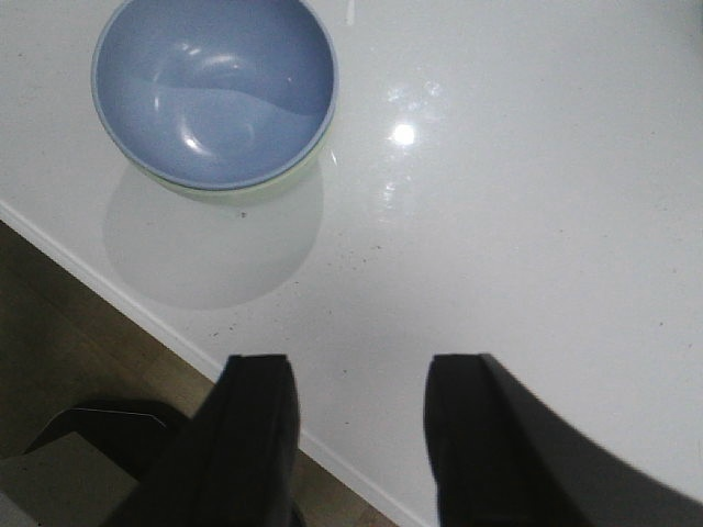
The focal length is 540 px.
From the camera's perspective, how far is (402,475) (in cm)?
30.5

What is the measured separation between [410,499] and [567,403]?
0.354ft

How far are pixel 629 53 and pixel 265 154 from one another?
0.946 ft

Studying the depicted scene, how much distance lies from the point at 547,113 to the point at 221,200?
0.24 m

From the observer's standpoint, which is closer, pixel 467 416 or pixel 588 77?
pixel 467 416

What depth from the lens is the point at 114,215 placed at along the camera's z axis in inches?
13.90

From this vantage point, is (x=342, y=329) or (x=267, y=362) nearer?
(x=267, y=362)

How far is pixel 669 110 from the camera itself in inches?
15.60

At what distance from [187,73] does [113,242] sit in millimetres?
120

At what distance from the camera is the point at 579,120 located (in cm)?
39.1

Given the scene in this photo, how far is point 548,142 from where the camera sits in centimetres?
38.4

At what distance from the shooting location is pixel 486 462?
0.279ft

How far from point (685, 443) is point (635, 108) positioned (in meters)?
0.23

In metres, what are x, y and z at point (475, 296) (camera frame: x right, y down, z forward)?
(0.080, 0.029, 0.343)

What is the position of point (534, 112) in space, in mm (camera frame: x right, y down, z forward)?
(134, -100, 392)

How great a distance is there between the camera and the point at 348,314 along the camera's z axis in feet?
1.10

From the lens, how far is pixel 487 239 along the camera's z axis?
0.36 metres

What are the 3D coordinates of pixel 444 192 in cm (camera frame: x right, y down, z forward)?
(6.5, -3.9, 36.7)

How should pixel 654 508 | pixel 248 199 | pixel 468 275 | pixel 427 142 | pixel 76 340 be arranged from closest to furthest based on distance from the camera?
1. pixel 654 508
2. pixel 248 199
3. pixel 468 275
4. pixel 427 142
5. pixel 76 340

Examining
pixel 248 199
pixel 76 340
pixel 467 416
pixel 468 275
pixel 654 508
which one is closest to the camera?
pixel 654 508

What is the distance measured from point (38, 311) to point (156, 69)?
0.83 meters

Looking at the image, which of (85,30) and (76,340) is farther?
(76,340)

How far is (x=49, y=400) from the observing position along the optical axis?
97.7 centimetres
